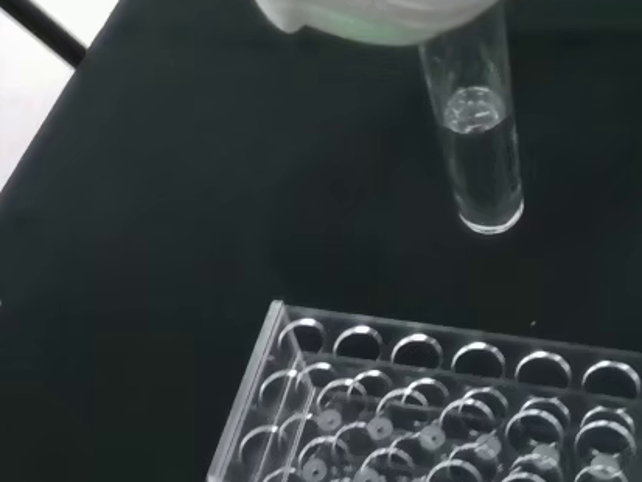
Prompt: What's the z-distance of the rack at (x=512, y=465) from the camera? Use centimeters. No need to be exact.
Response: 43cm

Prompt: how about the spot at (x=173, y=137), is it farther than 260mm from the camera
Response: yes

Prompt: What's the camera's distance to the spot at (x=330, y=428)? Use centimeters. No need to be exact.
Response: 46cm

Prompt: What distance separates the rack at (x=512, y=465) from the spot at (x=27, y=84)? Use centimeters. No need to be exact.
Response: 181cm

